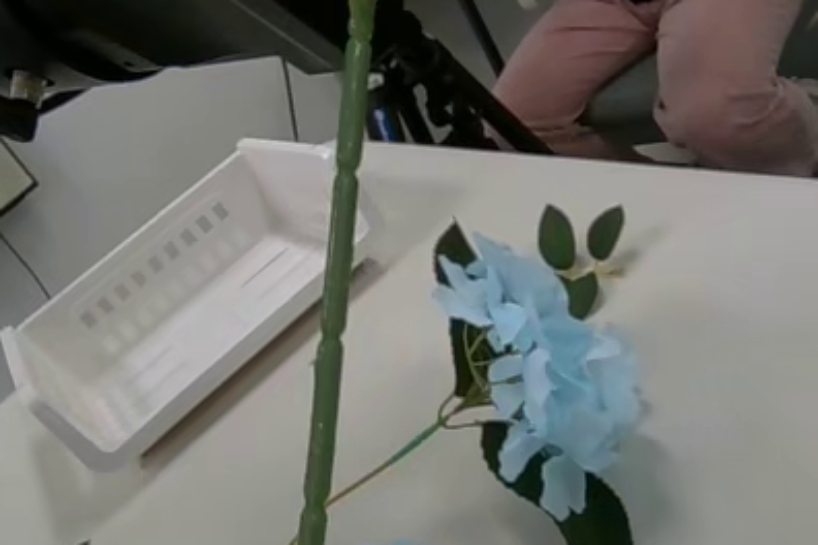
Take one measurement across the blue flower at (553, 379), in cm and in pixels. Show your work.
True size ~ 13.1 cm
Endpoints: (507, 249), (587, 473)
Apparent size = sqrt((587 - 507)**2 + (473 - 249)**2) = 238 px
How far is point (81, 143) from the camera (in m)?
2.366
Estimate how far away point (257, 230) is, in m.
1.004
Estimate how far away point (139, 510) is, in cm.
69.7
